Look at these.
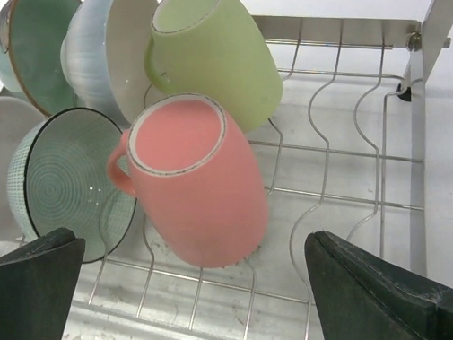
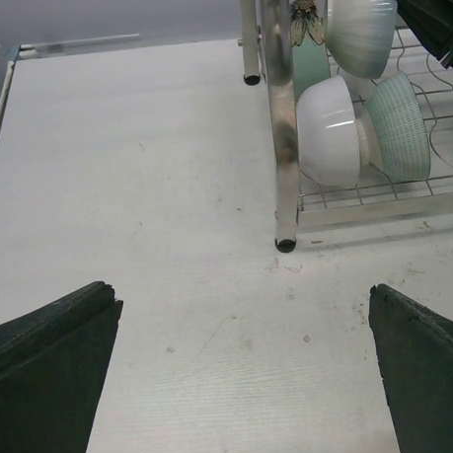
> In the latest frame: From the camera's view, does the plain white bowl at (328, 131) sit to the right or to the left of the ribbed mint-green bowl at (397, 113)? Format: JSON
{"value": "left"}
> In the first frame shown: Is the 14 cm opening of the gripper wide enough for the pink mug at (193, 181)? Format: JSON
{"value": true}
